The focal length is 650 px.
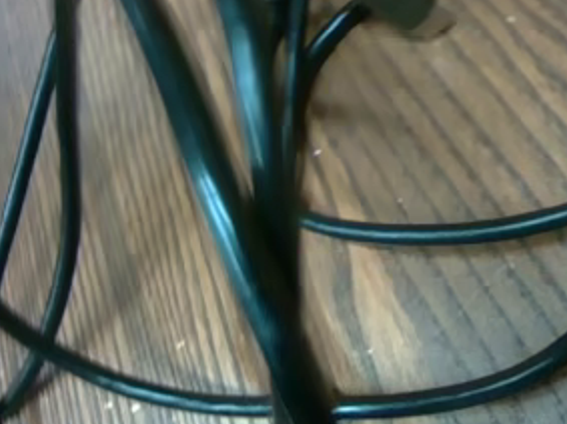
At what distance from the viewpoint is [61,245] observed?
217mm

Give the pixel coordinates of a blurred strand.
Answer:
(303, 403)

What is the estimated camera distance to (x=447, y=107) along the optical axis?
6.19 inches

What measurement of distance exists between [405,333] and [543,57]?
72 mm

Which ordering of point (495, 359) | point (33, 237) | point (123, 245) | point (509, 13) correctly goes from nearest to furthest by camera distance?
point (495, 359) → point (509, 13) → point (123, 245) → point (33, 237)

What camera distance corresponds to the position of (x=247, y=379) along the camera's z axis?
16.9cm

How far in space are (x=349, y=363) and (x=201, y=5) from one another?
12.7cm

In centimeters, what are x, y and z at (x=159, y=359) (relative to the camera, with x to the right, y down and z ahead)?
(-3.4, 4.2, 18.8)

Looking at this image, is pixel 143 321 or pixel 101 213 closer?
pixel 143 321

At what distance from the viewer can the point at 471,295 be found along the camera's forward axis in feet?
0.46

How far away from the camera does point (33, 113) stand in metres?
0.24

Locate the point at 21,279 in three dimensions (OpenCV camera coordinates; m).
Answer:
(-0.086, 0.023, 0.232)

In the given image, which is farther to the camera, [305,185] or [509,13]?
[305,185]

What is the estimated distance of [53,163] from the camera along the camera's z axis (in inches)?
9.42

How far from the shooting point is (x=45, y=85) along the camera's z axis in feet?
0.78

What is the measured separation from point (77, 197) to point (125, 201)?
0.02 metres

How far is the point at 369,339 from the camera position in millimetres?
152
